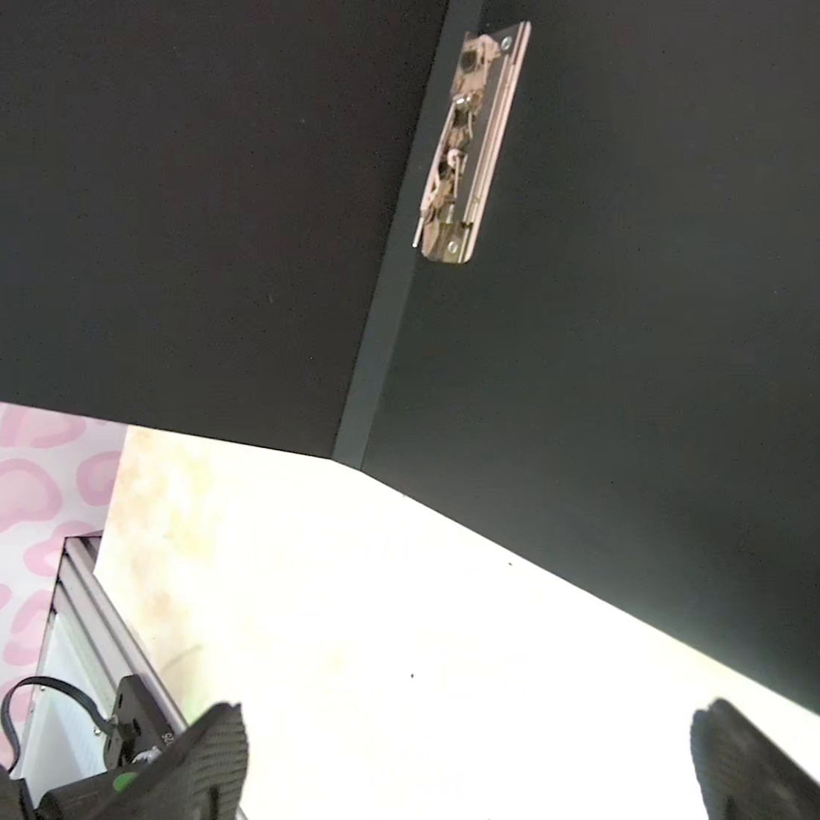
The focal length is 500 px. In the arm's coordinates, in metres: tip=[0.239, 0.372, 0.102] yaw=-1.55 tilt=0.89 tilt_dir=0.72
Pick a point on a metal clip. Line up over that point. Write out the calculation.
Metal clip: pixel (492, 53)
Where the gripper would land: (632, 646)
Error right in the image ≈ -0.045 m
Error up in the image ≈ 0.235 m
Image right, in the arm's axes = (cos(yaw), sin(yaw)) = (cos(-1.55), sin(-1.55)) = (0.021, -1.000)
Image up, in the arm's axes = (-sin(yaw), cos(yaw)) = (1.000, 0.021)
Move = error right × image right + error up × image up = -0.045 × (0.021, -1.000) + 0.235 × (1.000, 0.021) = (0.234, 0.050) m
Target = tip + move = (0.239, 0.372) + (0.234, 0.050) = (0.473, 0.422) m
Length of the move = √(0.234² + 0.050²) = 0.239 m
Lined up already (within 0.02 m)? 0.239 ≥ 0.02, so no
